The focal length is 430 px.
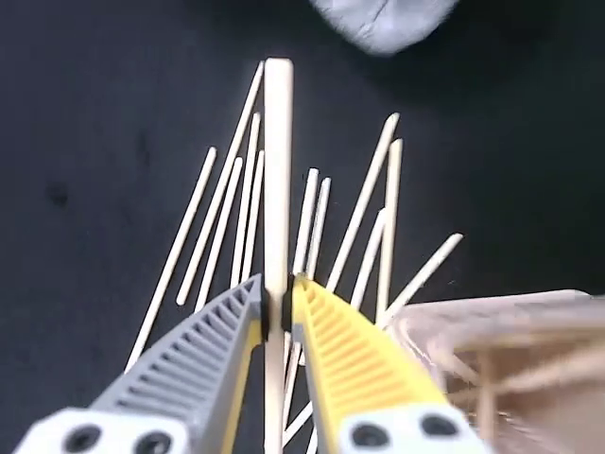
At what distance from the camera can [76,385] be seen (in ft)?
1.063

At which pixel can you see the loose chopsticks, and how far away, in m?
(359, 211), 0.328 m

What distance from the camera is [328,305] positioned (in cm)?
12.2

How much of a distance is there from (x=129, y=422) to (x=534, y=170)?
0.337 metres

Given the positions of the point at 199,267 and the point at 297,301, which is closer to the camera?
the point at 297,301

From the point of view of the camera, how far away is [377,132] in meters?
0.340

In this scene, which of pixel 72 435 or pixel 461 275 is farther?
pixel 461 275

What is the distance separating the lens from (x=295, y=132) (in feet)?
1.125

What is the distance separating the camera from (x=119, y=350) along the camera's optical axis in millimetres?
327

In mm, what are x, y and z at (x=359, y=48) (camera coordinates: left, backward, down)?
(-48, -353, -147)

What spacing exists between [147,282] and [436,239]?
225mm

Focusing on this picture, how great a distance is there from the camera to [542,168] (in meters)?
0.328

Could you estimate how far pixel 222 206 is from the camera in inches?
13.34

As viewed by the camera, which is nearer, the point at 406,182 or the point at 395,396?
the point at 395,396

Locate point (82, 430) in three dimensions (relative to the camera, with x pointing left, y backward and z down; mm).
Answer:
(37, -72, 34)

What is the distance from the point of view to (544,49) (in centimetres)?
34.1

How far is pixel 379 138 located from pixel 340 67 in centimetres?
7.0

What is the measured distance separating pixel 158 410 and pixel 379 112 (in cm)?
30.4
